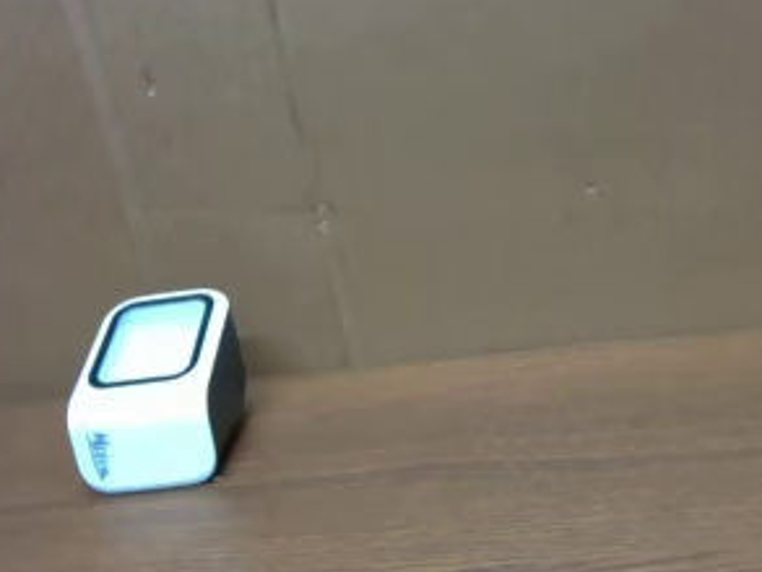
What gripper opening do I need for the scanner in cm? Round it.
12 cm
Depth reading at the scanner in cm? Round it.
51 cm
